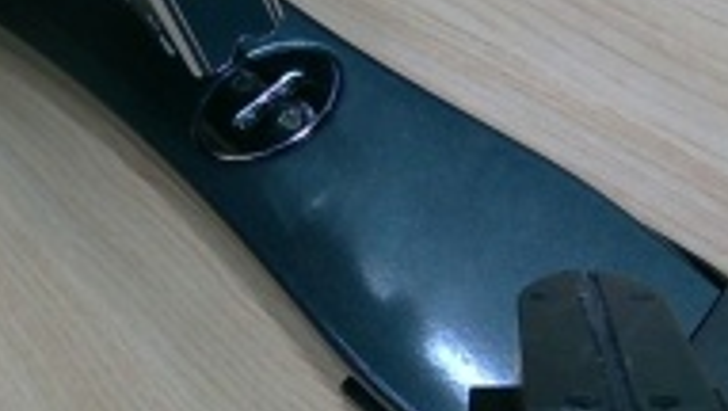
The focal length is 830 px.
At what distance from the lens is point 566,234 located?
120 mm

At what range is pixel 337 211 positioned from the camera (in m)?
0.14

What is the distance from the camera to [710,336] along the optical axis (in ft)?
0.32

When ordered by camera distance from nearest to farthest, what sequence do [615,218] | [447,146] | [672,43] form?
[615,218], [447,146], [672,43]

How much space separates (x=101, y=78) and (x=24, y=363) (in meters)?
0.06

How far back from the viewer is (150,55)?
0.17 meters

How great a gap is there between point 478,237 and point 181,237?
0.06 meters

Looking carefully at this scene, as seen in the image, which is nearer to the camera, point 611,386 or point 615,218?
point 611,386

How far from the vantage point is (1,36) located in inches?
7.52

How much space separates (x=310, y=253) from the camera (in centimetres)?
13.8

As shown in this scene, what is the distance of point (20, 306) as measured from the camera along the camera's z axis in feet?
0.54

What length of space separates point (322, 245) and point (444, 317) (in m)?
0.03

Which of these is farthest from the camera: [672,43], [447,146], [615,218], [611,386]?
[672,43]

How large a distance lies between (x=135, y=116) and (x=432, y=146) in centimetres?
5.7

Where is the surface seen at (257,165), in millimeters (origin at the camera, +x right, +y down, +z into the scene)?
(-17, -7, 149)

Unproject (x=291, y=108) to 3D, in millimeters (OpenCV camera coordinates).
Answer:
(-12, -17, 152)

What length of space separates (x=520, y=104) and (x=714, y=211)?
44 millimetres

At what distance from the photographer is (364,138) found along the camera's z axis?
0.15 meters

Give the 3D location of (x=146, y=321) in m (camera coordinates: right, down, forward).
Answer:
(-0.037, 0.021, 0.154)

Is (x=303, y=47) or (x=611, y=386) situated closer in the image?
(x=611, y=386)

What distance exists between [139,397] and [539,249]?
0.07 m

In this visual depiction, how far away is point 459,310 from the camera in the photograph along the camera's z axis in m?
0.12
